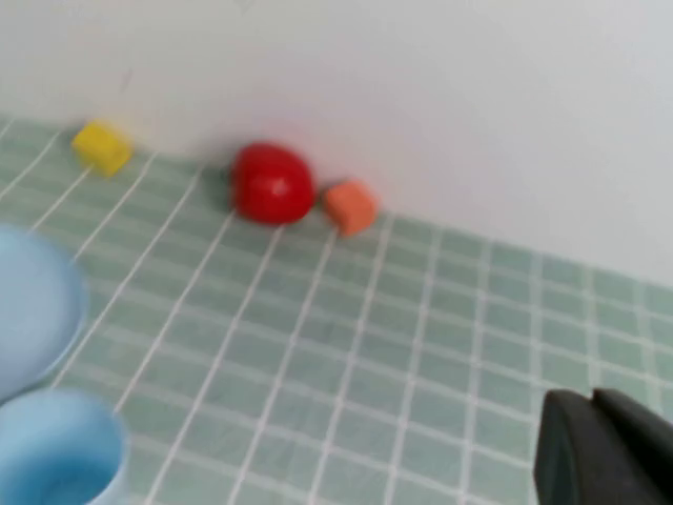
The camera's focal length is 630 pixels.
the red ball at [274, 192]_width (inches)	2.8
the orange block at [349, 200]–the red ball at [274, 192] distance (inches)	3.2
